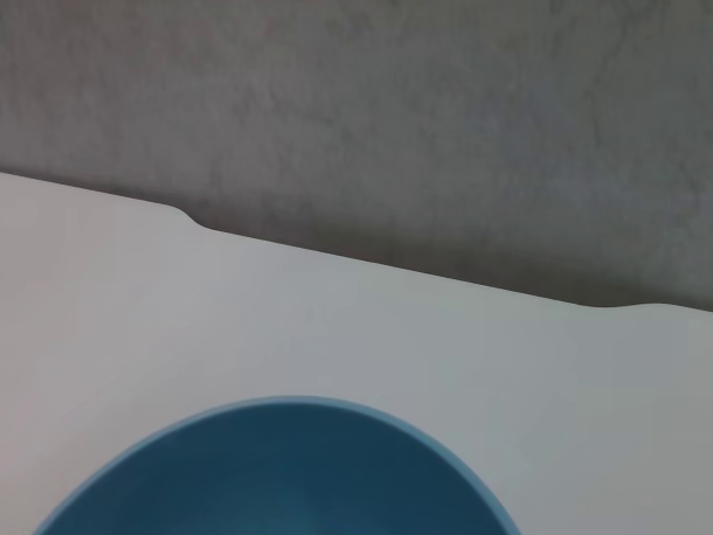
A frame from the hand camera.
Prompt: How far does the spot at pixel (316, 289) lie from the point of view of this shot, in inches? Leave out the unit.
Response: 20.8

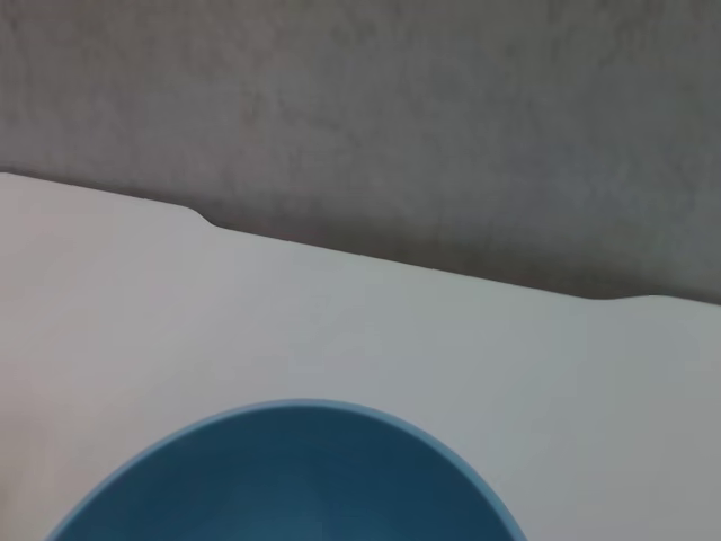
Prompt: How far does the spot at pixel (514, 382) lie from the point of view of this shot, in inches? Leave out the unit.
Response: 16.9

